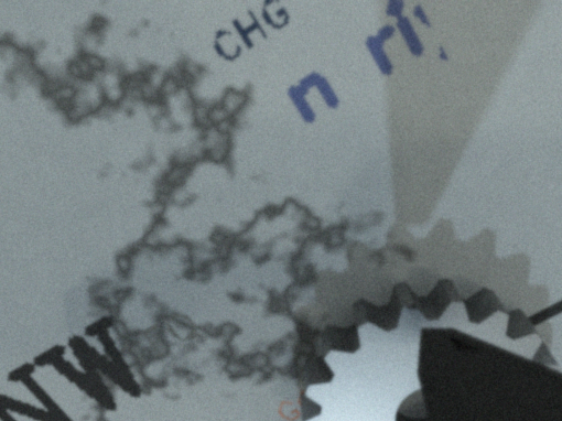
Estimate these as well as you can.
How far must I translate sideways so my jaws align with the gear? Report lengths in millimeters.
30 millimeters right
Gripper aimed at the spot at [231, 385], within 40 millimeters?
yes
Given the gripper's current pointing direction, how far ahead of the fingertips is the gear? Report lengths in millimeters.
approximately 6 millimeters
